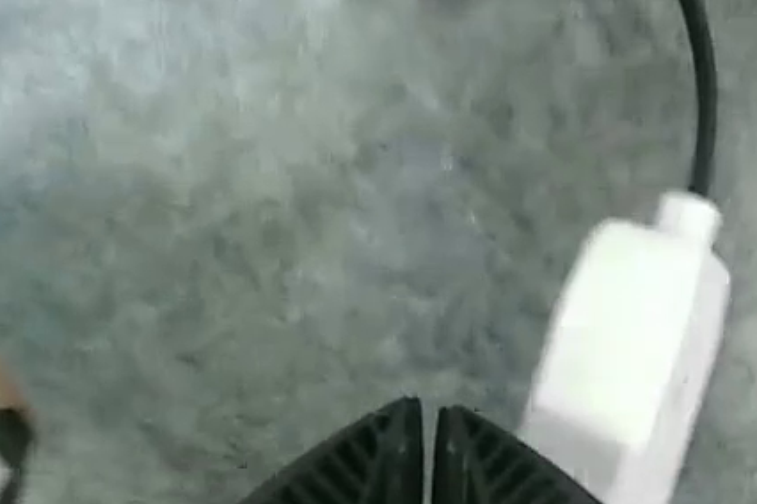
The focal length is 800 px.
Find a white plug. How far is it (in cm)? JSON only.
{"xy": [635, 334], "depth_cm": 13.3}
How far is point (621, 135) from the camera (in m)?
0.15
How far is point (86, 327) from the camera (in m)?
0.15
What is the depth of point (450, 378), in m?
0.15
